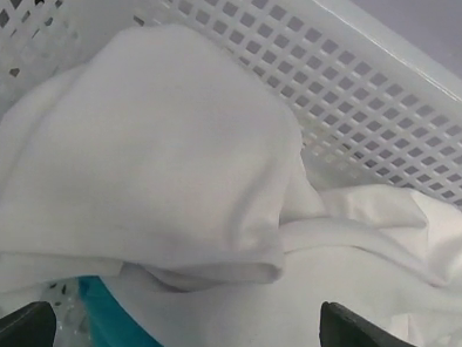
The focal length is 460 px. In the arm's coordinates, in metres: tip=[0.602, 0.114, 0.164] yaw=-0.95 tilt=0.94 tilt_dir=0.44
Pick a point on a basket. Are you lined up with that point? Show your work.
Basket: at (13, 18)
Spot straight below the gripper: (162, 301)
Gap right in the image ≈ -0.067 m
Gap up in the image ≈ 0.125 m
Image right, in the arm's axes = (cos(yaw), sin(yaw)) = (cos(-0.95), sin(-0.95)) = (0.582, -0.813)
Image up, in the arm's axes = (-sin(yaw), cos(yaw)) = (0.813, 0.582)
Move = gap right × image right + gap up × image up = -0.067 × (0.582, -0.813) + 0.125 × (0.813, 0.582) = (0.063, 0.127) m
New position = tip + move = (0.602, 0.114) + (0.063, 0.127) = (0.665, 0.241) m
Distance to move = √(0.063² + 0.127²) = 0.142 m
Lined up (within 0.02 m)? 0.142 ≥ 0.02, so no
